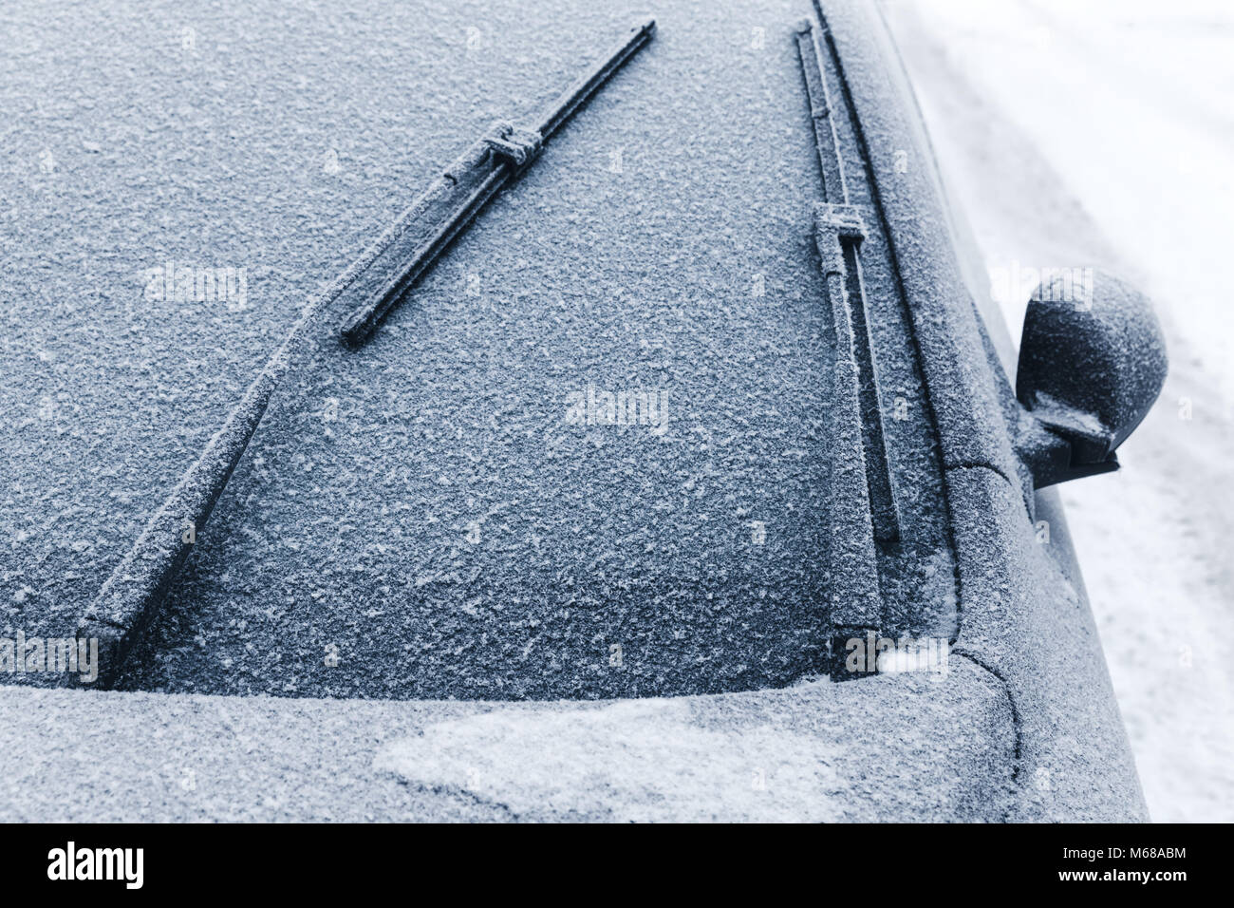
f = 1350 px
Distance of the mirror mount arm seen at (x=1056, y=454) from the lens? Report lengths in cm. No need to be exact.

120 centimeters

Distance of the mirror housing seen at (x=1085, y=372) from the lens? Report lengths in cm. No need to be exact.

119 centimeters

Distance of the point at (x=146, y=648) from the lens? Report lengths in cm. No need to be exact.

97 centimeters

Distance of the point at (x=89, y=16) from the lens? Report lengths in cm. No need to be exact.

138 centimeters

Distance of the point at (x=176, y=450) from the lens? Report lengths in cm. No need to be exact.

105 centimeters

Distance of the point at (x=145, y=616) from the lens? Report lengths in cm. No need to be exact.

96 centimeters

